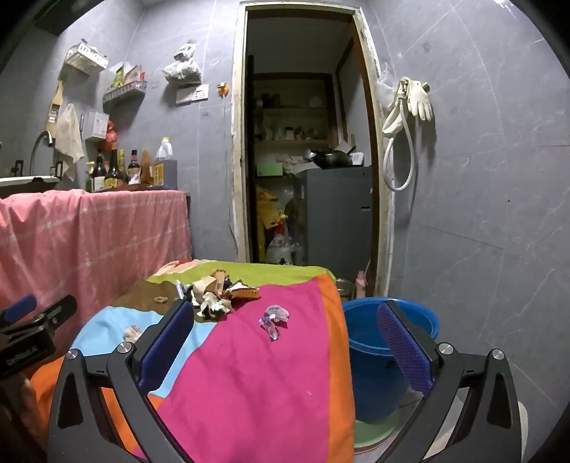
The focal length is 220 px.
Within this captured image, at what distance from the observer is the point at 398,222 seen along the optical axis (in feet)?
3.20

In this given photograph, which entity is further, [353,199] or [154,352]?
[353,199]

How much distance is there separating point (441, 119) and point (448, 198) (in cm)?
31.9

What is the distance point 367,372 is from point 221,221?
82.8 centimetres

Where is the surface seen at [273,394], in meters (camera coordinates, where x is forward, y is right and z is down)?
(0.199, -0.011, 0.175)

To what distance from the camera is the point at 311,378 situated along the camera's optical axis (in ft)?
0.73

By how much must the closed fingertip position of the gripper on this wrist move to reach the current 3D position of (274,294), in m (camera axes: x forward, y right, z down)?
(0.287, -0.018, 0.073)

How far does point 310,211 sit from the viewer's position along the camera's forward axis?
1323mm

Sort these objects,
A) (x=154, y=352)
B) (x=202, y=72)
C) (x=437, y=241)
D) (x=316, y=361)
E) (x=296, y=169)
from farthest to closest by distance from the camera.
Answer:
(x=296, y=169) → (x=202, y=72) → (x=437, y=241) → (x=316, y=361) → (x=154, y=352)

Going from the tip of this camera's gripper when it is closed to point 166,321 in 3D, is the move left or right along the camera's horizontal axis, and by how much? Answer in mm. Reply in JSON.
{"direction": "left", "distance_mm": 53}

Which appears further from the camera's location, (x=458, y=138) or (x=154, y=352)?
(x=458, y=138)

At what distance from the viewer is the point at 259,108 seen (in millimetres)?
2008

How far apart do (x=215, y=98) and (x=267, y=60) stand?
1.36 meters

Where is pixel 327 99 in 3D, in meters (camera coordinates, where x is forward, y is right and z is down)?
(1.965, 0.471, -1.465)

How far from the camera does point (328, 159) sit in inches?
57.92

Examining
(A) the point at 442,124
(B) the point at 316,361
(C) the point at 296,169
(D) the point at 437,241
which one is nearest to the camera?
(B) the point at 316,361

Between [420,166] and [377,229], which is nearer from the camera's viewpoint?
[420,166]

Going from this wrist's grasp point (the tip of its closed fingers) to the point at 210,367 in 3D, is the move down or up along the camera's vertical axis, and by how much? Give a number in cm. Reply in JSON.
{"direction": "down", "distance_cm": 11.6}

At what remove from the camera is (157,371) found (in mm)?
64

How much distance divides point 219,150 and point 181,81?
1.407 feet

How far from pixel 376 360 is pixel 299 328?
184 millimetres

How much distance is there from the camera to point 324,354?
257 mm

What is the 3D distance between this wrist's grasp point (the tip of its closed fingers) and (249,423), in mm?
146

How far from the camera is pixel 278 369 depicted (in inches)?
9.25

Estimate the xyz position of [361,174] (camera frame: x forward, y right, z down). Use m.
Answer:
(1.311, 0.509, -0.409)

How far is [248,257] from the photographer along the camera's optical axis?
103.8 cm

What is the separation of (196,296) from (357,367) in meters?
0.34
